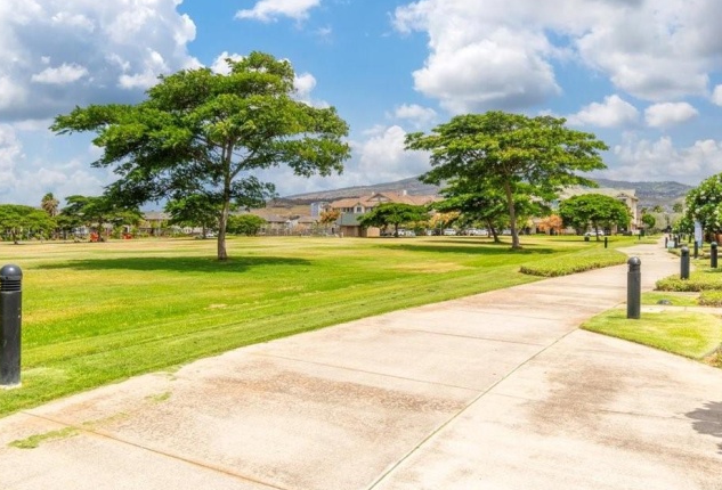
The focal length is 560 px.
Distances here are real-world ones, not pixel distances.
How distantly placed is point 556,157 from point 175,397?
3631 cm

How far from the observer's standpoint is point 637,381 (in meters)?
6.00

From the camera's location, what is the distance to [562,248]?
44.6 metres

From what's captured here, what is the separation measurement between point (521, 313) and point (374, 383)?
5.39 m

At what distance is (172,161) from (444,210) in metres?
38.8

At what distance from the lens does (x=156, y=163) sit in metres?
26.5

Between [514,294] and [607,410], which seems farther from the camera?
[514,294]

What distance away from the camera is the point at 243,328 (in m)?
8.95

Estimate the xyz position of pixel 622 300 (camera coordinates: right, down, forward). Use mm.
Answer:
(5653, 1199, 12504)

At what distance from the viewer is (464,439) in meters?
4.32

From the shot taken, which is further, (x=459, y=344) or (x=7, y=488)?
(x=459, y=344)

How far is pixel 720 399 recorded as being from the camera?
17.9 feet

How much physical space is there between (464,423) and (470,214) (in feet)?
181

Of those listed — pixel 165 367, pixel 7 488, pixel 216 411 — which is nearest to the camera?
pixel 7 488

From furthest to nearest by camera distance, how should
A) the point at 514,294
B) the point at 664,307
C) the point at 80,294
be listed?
1. the point at 80,294
2. the point at 514,294
3. the point at 664,307

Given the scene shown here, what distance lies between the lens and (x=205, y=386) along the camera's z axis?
5.51m

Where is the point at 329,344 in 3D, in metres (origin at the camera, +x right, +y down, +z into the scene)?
(-0.43, 1.33, 7.48)

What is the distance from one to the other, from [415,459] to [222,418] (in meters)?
1.67

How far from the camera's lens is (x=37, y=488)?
3381 mm

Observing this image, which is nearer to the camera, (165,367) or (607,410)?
(607,410)

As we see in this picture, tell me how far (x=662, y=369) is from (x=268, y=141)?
23116 mm

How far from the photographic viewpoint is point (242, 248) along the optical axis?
47.5 m

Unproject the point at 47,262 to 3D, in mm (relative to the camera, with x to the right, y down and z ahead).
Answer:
(-17100, 960, 29879)
